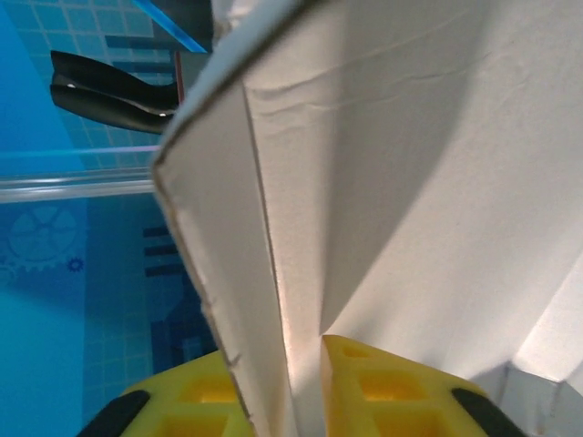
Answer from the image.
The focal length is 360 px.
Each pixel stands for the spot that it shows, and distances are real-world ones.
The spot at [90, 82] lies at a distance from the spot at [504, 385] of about 44 centimeters.
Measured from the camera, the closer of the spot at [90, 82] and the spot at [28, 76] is the spot at [90, 82].
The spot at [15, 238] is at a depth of 67 centimeters.
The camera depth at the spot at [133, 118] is 37 centimeters.
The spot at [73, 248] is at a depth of 69 centimeters.
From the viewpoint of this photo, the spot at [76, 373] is 59 centimeters away.
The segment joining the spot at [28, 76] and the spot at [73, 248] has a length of 31 centimeters.
